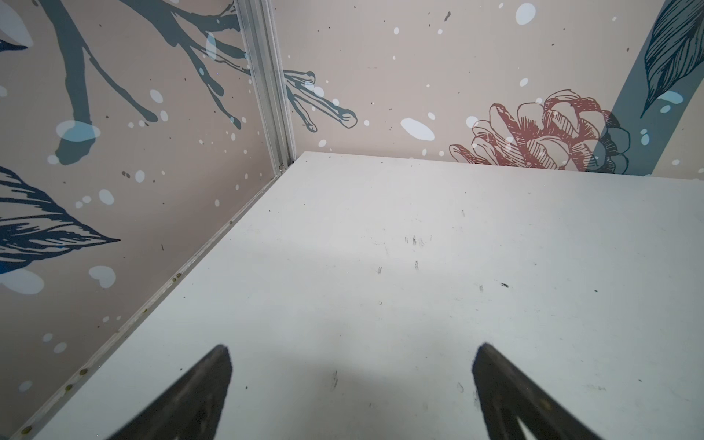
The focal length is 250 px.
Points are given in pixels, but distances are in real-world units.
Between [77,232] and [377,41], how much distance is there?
441 mm

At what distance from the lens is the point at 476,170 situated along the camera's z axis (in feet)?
1.386

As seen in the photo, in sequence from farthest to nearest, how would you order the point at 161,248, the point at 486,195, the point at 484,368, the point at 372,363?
the point at 486,195
the point at 161,248
the point at 372,363
the point at 484,368

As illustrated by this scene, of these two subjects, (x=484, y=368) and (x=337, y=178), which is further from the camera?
(x=337, y=178)

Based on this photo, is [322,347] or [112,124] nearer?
[322,347]

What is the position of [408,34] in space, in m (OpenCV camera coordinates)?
(0.091, -0.262, 0.385)

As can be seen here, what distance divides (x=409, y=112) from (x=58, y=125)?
436mm

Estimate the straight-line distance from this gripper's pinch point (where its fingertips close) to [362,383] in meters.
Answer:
0.109

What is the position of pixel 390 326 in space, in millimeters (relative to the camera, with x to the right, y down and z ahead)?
(34, 90, 213)

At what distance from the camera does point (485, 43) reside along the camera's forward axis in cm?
36.7

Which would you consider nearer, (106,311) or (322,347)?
(322,347)

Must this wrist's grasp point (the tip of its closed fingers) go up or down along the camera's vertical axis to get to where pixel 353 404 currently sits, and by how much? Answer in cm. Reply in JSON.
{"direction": "down", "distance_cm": 7.3}

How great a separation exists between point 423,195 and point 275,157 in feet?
1.035

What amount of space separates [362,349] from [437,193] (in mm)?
248

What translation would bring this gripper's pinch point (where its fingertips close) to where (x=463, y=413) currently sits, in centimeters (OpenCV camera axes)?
(7.6, 7.3, 7.1)

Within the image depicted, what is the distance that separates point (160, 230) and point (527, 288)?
0.417 metres

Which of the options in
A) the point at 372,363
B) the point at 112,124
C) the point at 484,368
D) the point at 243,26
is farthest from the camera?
the point at 243,26

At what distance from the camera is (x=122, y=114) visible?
258 millimetres

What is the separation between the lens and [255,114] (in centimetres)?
45.8

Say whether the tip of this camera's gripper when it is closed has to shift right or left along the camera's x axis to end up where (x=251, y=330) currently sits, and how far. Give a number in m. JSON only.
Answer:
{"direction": "left", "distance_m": 0.086}

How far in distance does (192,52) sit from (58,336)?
325mm

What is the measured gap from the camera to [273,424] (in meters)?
0.165

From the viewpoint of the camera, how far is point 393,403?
0.562ft

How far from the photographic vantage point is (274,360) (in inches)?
7.71

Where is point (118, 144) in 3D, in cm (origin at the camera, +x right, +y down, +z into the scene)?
(-24.2, -6.8, 25.7)

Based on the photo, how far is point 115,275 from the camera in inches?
10.51

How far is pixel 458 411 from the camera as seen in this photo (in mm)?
166
